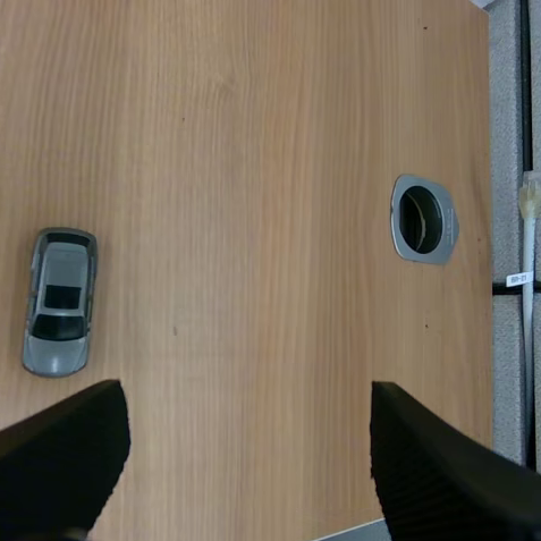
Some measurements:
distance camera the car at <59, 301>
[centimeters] ~19.2 centimeters
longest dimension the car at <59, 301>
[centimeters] ~6.8 centimeters
